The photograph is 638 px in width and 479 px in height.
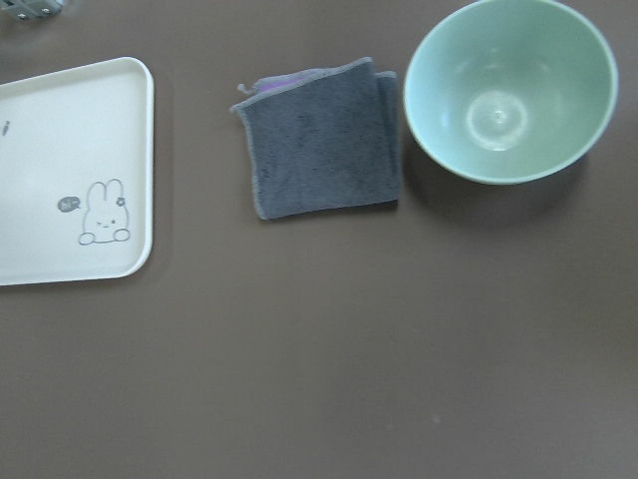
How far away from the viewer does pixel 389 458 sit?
347mm

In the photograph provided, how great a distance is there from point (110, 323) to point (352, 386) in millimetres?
235

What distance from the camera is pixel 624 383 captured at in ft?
1.023

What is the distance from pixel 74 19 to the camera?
502mm

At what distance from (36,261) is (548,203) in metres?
0.476

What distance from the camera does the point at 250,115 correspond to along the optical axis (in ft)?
1.360

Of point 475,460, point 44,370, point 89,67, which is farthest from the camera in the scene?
point 89,67

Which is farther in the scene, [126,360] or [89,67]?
[89,67]

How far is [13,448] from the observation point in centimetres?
44.1

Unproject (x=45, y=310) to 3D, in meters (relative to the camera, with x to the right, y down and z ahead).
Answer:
(-0.271, 0.072, 0.454)

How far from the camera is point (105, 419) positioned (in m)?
0.418

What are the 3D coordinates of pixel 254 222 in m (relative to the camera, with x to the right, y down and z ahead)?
(-0.058, -0.014, 0.406)

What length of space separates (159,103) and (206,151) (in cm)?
7.6

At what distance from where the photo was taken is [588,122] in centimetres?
30.5

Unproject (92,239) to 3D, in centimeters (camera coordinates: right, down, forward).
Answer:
(-22.3, 0.1, 45.0)

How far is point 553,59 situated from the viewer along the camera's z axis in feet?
1.104

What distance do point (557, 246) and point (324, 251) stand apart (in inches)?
6.95

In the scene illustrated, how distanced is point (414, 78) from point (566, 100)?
110 mm

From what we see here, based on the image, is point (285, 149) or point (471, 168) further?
point (285, 149)

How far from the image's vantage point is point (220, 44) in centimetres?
44.4

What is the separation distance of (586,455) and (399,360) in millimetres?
138

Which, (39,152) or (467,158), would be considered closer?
(467,158)

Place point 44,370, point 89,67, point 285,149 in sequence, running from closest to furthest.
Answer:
point 285,149 → point 44,370 → point 89,67
